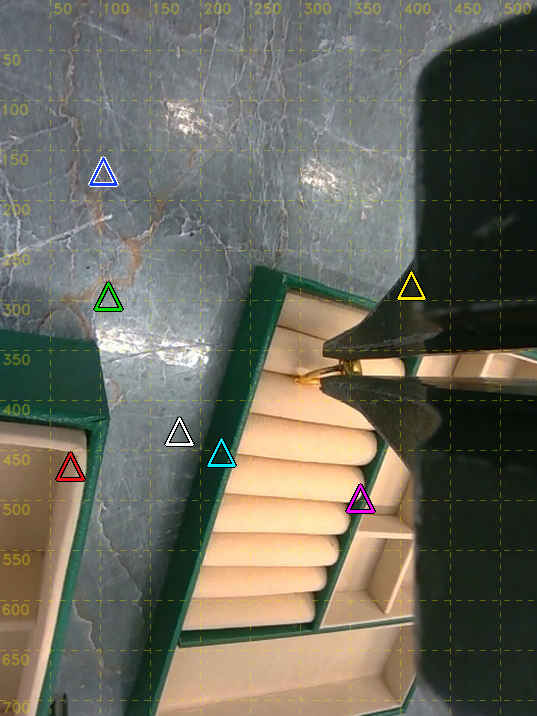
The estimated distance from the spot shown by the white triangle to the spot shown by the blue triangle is 9.3 centimetres.
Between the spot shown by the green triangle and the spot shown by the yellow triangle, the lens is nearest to the spot shown by the yellow triangle.
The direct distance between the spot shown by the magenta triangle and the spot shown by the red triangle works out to 12.5 centimetres.
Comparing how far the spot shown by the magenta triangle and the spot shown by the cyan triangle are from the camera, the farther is the spot shown by the magenta triangle.
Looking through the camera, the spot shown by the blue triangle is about 13.3 centimetres away.
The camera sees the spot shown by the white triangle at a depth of 16.9 centimetres.
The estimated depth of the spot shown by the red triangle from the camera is 9.7 centimetres.
